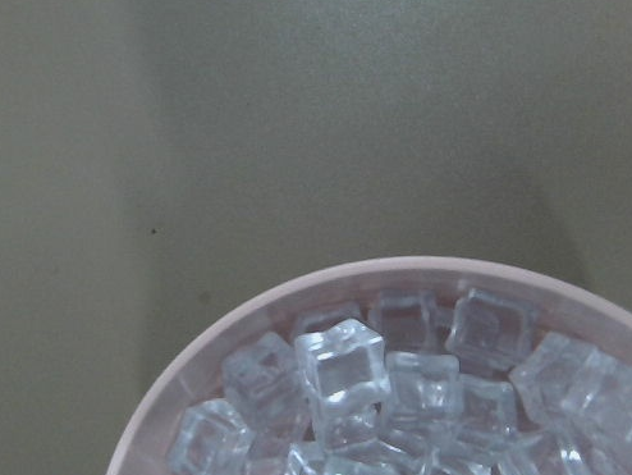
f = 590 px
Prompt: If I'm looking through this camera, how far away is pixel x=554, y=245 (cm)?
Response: 25.1 cm

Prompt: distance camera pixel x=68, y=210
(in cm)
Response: 28.7 cm

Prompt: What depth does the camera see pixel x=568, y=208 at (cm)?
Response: 25.0 cm

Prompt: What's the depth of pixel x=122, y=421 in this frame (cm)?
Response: 28.2 cm

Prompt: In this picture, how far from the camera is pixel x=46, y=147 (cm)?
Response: 28.8 cm

